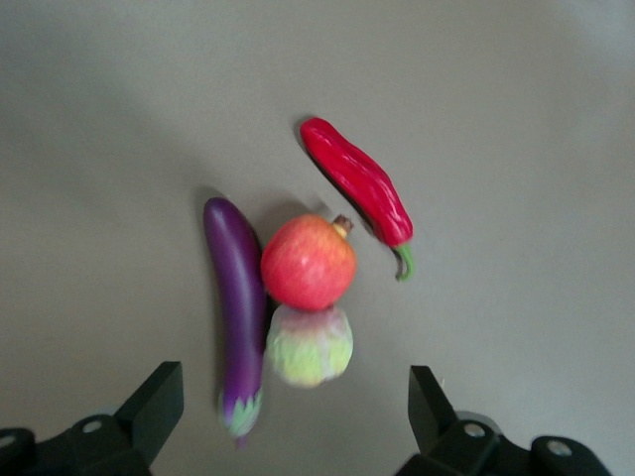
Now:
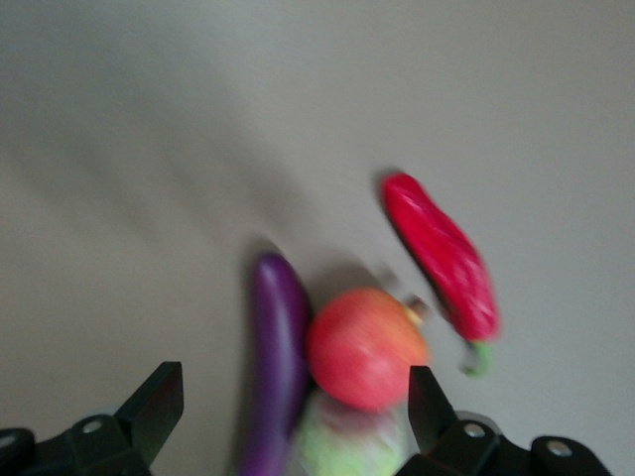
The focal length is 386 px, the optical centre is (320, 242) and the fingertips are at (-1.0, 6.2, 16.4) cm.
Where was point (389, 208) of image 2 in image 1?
[308, 147]
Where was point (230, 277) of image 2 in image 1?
[186, 226]
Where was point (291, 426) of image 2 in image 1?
[262, 343]
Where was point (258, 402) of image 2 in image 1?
[230, 325]
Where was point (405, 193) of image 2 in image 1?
[319, 133]
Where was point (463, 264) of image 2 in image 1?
[375, 183]
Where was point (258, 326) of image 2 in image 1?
[217, 261]
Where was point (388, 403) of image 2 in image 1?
[332, 301]
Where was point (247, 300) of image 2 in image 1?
[204, 241]
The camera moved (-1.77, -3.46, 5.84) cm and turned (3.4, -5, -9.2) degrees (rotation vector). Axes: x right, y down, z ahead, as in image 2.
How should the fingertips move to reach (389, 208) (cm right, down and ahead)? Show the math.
Same point in image 1: (308, 147)
Lens distortion: small
With the camera's turn undone = (308, 147) rotated by (-3.4, 5, 9.2) degrees = (355, 173)
Parallax in y = 173 - 208 = -35 px
Pixels from centre = 173 - 242 = -69 px
Depth = (focal length * move down - pixels from centre * move ahead) / parallax = (386 * (-3.46) - (-69) * 5.84) / (-35) = (-1335.56 - (-402.96)) / (-35) = -932.6 / (-35) = 26.6 cm
Right of the camera = (x - centre x) * depth / focal length = (389 - 320) * 26.6 / 386 = 4.8 cm
Down from the camera = (y - centre y) * depth / focal length = (208 - 242) * 26.6 / 386 = -2.3 cm
Offset = (right, down, depth) - fingertips = (4.8, -2.3, 26.6) - (-1.0, 6.2, 16.4) = (5.8, -8.5, 10.2) cm
Would closing now pinch that exact spot? no
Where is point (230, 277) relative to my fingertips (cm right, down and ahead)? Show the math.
Same point in image 1: (186, 226)
Lens distortion: small
With the camera's turn undone = (186, 226) rotated by (-3.4, 5, 9.2) degrees = (225, 231)
Parallax in y = 231 - 277 = -46 px
Pixels from centre = 231 - 242 = -11 px
Depth = (focal length * move down - pixels from centre * move ahead) / parallax = (386 * (-3.46) - (-11) * 5.84) / (-46) = (-1335.56 - (-64.24)) / (-46) = -1271.32 / (-46) = 27.6 cm
Right of the camera = (x - centre x) * depth / focal length = (230 - 320) * 27.6 / 386 = -6.4 cm
Down from the camera = (y - centre y) * depth / focal length = (277 - 242) * 27.6 / 386 = 2.5 cm
Offset = (right, down, depth) - fingertips = (-6.4, 2.5, 27.6) - (-1.0, 6.2, 16.4) = (-5.4, -3.7, 11.2) cm
Would closing now pinch that exact spot? no
